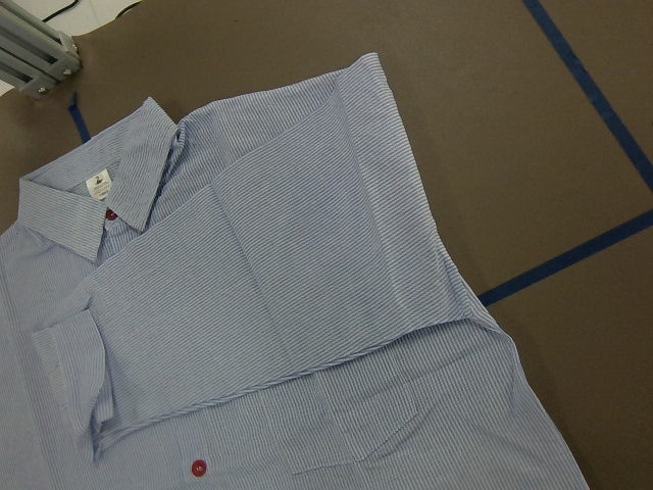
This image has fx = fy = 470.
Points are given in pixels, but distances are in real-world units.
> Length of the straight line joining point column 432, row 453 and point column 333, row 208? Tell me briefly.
About 7.8 inches.
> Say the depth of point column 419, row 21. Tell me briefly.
15.3 inches from the camera.
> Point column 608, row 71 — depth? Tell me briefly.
About 13.6 inches.
